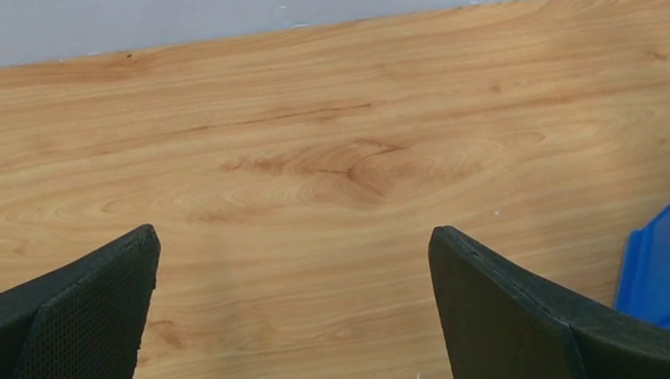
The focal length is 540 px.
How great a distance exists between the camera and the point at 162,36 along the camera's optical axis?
1.392 feet

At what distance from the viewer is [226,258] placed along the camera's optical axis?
13.32 inches

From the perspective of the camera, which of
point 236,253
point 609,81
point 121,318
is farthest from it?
point 609,81

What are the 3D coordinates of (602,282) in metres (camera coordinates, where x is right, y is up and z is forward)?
(0.165, -0.057, 0.349)

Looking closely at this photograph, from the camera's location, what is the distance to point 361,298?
1.088 ft

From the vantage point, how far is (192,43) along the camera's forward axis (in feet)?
1.428

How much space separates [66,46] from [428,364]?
13.91 inches

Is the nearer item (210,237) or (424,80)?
(210,237)

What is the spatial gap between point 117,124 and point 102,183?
0.053 metres

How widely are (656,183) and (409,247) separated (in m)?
0.186

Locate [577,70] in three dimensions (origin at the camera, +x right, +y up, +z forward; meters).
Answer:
(0.195, 0.097, 0.447)

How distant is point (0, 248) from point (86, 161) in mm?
79

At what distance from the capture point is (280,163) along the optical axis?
1.241 feet

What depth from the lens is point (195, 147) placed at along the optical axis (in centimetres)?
38.1

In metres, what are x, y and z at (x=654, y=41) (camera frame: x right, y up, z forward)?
(0.271, 0.126, 0.471)

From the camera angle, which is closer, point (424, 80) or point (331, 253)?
point (331, 253)

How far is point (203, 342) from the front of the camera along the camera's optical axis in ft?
1.016

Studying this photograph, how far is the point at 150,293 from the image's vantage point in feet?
0.467

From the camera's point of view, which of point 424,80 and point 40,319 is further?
point 424,80

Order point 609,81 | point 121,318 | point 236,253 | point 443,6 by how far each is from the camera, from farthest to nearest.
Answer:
point 443,6 > point 609,81 > point 236,253 > point 121,318

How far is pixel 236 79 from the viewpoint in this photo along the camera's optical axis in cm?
41.7

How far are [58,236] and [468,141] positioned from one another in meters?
0.291

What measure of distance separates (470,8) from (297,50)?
16.3cm
